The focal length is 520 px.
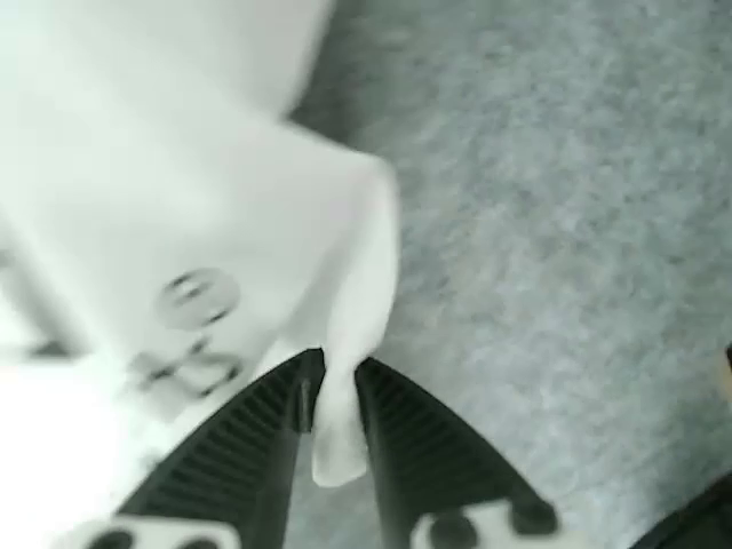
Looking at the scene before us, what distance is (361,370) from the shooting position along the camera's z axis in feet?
0.414

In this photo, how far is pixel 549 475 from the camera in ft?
0.626

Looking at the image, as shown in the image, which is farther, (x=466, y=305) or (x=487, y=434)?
(x=487, y=434)

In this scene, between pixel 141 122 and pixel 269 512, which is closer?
pixel 269 512

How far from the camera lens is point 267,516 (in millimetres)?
84

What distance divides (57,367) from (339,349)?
75mm

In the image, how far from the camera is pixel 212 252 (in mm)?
132

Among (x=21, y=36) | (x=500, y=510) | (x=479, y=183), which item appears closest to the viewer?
(x=500, y=510)

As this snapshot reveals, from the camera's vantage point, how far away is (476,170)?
0.429 ft

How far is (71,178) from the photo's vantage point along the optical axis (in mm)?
119

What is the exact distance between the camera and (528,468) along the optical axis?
189 mm

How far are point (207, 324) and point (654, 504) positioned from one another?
0.184 metres

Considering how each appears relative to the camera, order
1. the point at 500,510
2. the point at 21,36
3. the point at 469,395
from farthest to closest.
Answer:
the point at 469,395, the point at 21,36, the point at 500,510

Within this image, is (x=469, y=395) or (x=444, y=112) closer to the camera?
(x=444, y=112)

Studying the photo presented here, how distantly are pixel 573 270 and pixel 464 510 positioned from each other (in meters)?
0.090

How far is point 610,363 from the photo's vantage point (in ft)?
0.540

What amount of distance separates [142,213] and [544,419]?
141 mm

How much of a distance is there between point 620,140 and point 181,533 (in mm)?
125

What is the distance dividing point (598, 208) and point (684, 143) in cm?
2.5

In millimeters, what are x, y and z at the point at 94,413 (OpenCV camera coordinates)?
(-76, 39, 146)

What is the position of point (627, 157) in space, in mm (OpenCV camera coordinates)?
(66, -30, 130)

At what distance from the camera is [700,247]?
144 millimetres

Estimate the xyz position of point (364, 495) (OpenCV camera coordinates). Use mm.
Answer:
(0, 82, 194)
